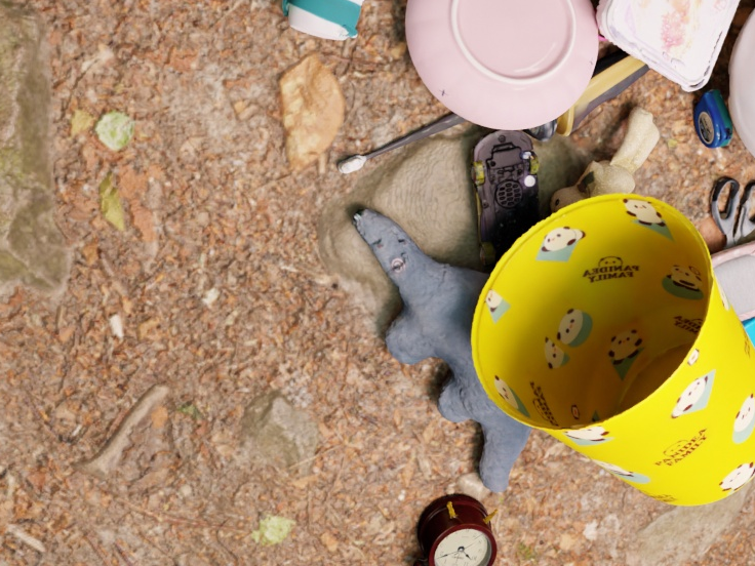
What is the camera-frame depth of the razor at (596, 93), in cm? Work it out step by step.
Opposite edges: (533, 138), (633, 57)
Real span across the view ≈ 12.9 cm
Apparent span = √((633 − 533)² + (138 − 57)²) = 129 px
Focal length ≈ 940 px
Distance = focal length × real span ÷ apparent span = 940 × 12.9 ÷ 129 = 94.0 cm
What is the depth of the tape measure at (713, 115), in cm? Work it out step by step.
Opposite edges: (707, 90), (723, 146)
Real span across the view ≈ 6.2 cm
Apparent span = √((723 − 707)² + (146 − 90)²) = 58 px
Distance = focal length × real span ÷ apparent span = 940 × 6.2 ÷ 58 = 100.5 cm
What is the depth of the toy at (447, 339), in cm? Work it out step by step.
Opposite edges: (360, 211), (503, 490)
Real span across the view ≈ 32.0 cm
Apparent span = √((503 − 360)² + (490 − 211)²) = 314 px
Distance = focal length × real span ÷ apparent span = 940 × 32.0 ÷ 314 = 95.8 cm
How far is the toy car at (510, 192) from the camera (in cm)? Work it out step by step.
Opposite edges: (484, 136), (496, 261)
Real span across the view ≈ 12.7 cm
Apparent span = √((496 − 484)² + (261 − 136)²) = 126 px
Distance = focal length × real span ÷ apparent span = 940 × 12.7 ÷ 126 = 94.7 cm
